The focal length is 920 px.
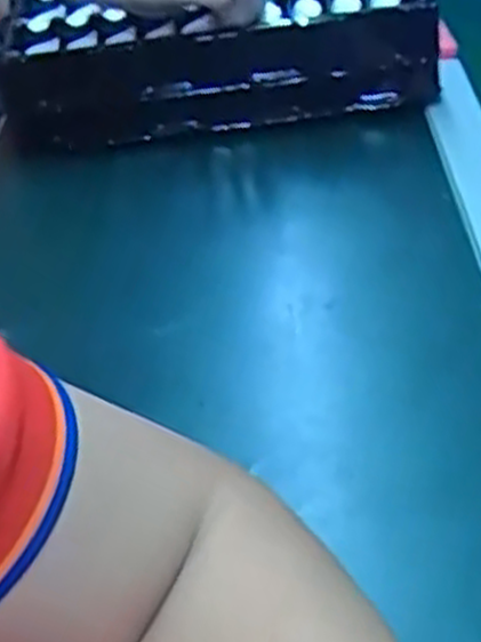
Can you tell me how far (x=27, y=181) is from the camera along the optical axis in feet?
2.489

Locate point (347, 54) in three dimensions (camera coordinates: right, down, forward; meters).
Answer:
(0.085, -0.209, 0.727)

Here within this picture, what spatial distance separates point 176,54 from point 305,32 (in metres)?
0.101

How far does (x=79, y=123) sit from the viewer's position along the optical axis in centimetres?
72.5

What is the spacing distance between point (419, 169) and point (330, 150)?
0.087 m

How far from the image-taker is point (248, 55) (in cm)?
67.8

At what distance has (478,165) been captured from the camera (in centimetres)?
66.4

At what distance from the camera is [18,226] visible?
2.583ft

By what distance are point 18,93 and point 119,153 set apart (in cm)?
8.6

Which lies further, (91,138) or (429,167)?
(91,138)

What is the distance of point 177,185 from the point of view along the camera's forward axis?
737 millimetres

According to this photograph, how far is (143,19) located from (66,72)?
7.3cm

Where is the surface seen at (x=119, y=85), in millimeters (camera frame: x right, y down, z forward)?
(-94, -183, 728)

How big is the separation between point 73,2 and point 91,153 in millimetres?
118

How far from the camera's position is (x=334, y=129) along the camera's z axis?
73.1 centimetres

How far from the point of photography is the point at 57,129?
72.2 centimetres

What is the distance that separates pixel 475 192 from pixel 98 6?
13.24 inches

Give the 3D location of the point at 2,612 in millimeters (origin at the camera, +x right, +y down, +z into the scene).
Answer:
(-83, 102, 320)

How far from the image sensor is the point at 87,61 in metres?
0.728

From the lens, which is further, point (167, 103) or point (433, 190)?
point (167, 103)
